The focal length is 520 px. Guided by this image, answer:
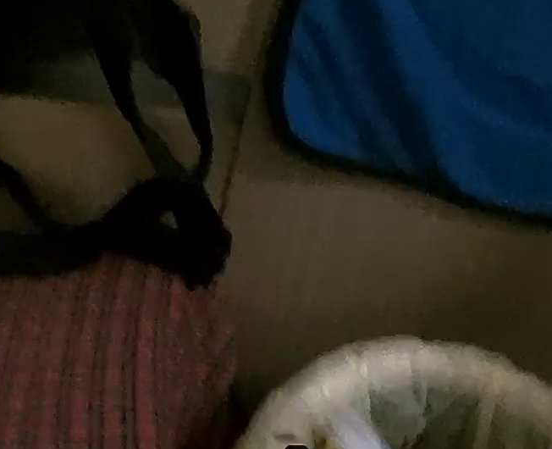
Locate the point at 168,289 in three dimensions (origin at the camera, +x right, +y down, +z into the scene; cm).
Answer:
(-6.7, 3.7, 31.3)

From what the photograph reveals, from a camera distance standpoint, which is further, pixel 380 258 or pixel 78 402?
pixel 380 258

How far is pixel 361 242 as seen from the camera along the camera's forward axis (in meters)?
0.344

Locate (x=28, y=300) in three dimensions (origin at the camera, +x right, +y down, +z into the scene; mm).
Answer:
(-150, 36, 284)

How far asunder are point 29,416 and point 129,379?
0.057 m

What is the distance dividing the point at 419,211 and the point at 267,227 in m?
0.099

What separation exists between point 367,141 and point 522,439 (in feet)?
0.694

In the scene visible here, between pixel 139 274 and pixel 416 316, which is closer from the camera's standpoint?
pixel 139 274

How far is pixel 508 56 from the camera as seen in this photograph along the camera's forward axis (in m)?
0.270

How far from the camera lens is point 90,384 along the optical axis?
0.799ft

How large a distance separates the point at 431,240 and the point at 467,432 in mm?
133

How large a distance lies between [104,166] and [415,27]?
7.73 inches

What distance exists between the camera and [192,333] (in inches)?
11.99

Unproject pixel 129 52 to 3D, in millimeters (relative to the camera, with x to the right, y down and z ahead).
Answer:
(-68, -76, 217)

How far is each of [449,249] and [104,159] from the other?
23.9cm

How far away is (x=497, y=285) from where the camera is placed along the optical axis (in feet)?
1.207

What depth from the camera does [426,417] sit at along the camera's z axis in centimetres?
30.2

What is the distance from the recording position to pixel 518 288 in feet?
1.213

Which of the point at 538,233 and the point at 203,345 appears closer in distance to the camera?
the point at 203,345

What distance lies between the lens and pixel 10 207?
31.5cm

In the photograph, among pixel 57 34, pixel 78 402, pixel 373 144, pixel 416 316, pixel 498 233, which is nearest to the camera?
pixel 78 402

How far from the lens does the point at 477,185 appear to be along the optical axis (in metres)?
0.312

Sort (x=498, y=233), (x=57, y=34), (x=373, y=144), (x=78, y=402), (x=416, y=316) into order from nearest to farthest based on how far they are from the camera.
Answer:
(x=78, y=402) < (x=57, y=34) < (x=373, y=144) < (x=498, y=233) < (x=416, y=316)
